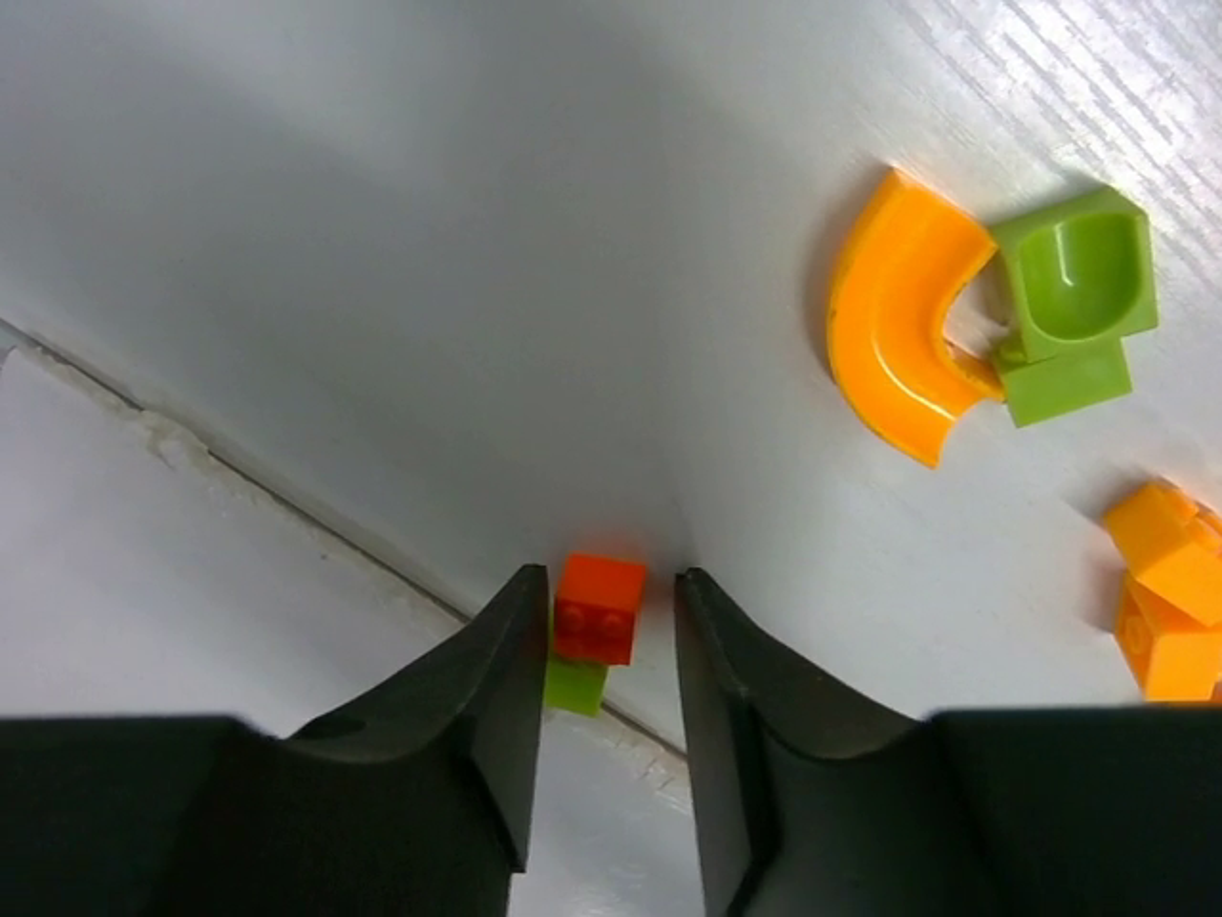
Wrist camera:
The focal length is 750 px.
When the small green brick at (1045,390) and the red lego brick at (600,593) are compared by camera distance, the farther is the red lego brick.
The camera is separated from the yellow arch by ten centimetres.
